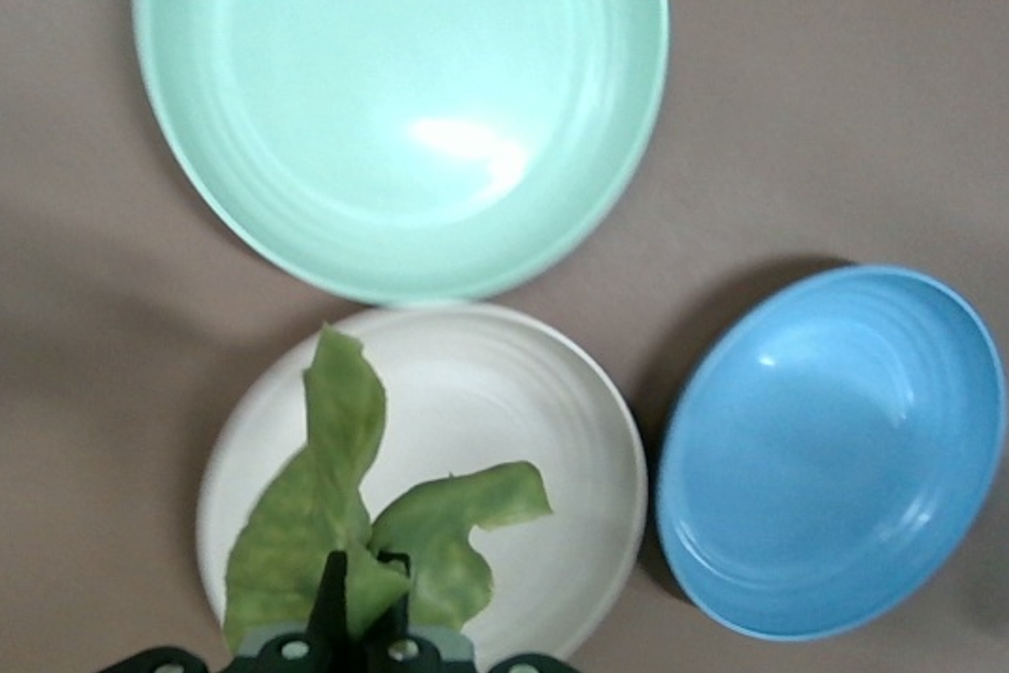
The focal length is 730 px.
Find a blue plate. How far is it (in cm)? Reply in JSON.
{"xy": [831, 452], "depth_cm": 37.6}
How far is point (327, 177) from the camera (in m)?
0.29
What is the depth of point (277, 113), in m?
0.28
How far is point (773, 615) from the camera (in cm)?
37.4
